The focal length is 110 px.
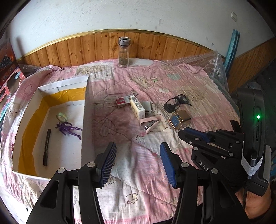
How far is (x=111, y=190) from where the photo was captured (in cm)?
21.1

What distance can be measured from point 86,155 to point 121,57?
558 millimetres

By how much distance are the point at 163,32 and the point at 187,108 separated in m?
0.52

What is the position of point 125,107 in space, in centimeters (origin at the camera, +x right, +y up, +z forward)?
(-4.4, 3.7, 39.3)

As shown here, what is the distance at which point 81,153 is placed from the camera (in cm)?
15.4

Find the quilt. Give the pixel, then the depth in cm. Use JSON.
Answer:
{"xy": [131, 186], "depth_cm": 22.5}

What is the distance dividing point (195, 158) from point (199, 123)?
0.32m

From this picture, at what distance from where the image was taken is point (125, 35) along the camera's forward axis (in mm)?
500

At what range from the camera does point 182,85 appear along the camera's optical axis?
535 millimetres

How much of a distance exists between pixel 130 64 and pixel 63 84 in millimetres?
453

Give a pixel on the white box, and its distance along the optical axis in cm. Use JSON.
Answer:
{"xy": [52, 120], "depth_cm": 30.9}

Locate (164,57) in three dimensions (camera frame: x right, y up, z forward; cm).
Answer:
(18.8, 42.6, 66.1)

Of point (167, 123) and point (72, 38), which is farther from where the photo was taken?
point (72, 38)

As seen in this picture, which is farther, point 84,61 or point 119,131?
point 84,61

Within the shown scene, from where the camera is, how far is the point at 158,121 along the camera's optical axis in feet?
1.13

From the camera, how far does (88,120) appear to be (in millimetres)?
247

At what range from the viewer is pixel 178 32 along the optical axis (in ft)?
1.66

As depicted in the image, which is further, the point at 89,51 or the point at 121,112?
the point at 89,51

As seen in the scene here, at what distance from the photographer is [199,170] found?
6.8 centimetres
